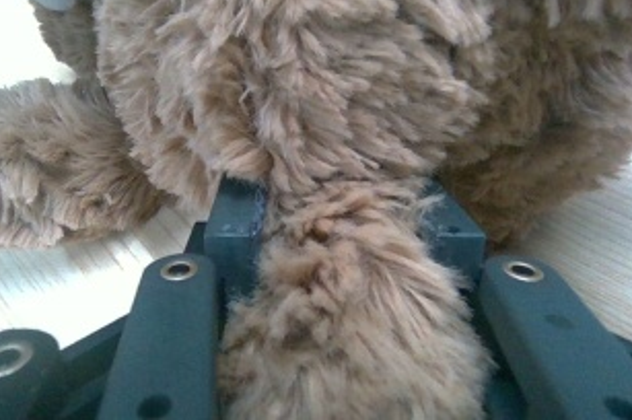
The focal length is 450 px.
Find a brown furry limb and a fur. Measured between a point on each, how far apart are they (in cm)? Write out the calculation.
Brown furry limb: pixel (23, 147), depth ~ 13.5 cm
Fur: pixel (336, 62), depth ~ 7.0 cm
Offset in the image plane ~ 8.8 cm
Depth offset = 13.5 - 7.0 = 6.5 cm
Distance = sqrt(offset in the image plane**2 + depth offset**2) = sqrt(8.8**2 + 6.5**2) = 10.9 cm
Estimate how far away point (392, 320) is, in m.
0.063
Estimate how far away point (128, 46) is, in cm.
8.8
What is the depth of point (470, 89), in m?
0.074
